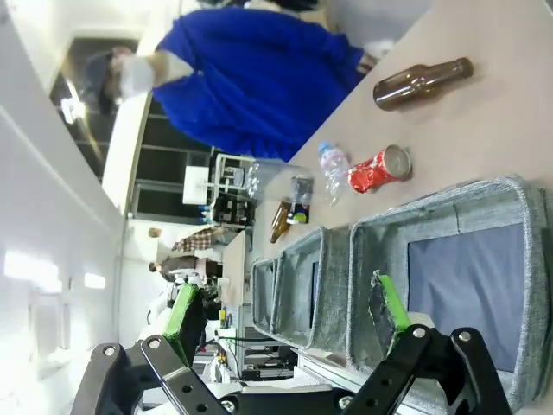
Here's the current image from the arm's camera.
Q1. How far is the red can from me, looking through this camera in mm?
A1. approximately 453 mm

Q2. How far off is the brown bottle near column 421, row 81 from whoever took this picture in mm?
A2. approximately 376 mm

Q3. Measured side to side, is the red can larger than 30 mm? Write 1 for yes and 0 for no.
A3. 1

